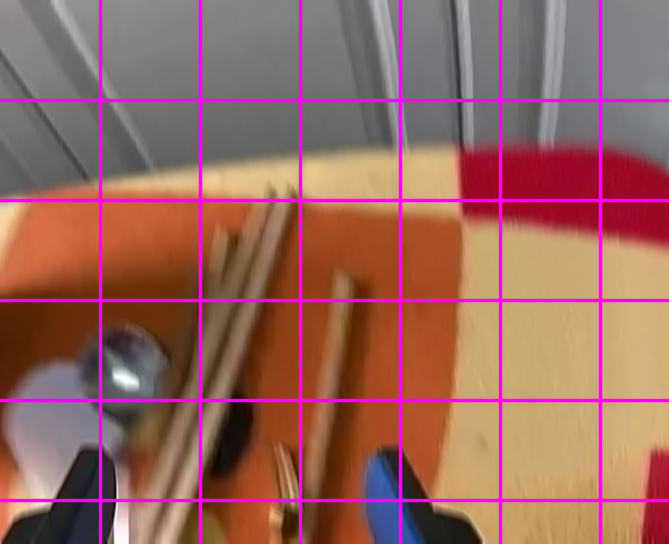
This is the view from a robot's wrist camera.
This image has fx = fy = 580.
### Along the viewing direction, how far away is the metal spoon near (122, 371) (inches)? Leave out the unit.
9.1

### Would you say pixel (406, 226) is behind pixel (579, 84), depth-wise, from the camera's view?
no

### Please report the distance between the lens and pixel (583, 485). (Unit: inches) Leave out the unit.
7.6

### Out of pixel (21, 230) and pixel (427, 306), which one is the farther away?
pixel (21, 230)

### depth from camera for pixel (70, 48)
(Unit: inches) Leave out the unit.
19.9

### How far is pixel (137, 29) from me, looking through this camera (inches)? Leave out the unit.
19.4

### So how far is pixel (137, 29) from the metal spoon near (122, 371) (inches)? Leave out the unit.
15.3

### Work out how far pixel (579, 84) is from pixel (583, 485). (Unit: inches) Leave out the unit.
18.0

